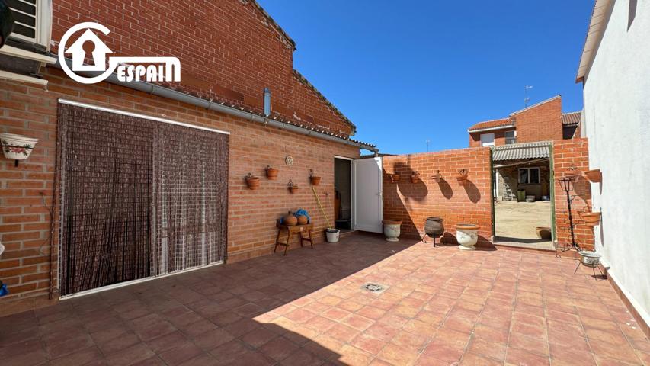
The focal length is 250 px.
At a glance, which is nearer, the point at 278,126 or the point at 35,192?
the point at 35,192

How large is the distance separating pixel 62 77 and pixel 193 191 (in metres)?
2.22

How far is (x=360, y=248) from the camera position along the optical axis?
6410mm

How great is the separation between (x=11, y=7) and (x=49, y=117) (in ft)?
4.19

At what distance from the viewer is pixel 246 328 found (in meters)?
2.62

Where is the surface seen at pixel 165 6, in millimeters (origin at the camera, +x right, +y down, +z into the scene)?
(-3220, -3567, 5066)

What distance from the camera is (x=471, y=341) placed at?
7.77 feet

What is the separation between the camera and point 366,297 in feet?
11.1

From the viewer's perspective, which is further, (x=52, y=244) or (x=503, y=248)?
(x=503, y=248)

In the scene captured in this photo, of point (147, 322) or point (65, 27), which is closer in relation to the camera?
point (147, 322)

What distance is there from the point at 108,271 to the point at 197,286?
121cm

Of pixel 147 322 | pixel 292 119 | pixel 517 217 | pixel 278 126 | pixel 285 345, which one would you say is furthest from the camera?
pixel 517 217

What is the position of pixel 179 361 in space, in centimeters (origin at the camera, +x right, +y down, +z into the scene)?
(-120, 147, 207)

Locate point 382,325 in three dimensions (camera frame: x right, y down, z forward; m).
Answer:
(0.61, 1.52, 2.67)

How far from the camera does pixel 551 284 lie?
12.7 ft

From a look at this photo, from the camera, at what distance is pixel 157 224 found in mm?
4027

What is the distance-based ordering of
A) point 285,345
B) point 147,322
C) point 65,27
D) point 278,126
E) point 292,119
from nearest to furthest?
point 285,345, point 147,322, point 65,27, point 278,126, point 292,119

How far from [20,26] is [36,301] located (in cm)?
303

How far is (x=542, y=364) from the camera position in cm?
204

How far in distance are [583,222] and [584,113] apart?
2774 millimetres

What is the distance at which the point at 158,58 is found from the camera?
15.9 feet

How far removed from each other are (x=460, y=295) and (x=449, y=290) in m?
0.18

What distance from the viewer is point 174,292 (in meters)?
3.56
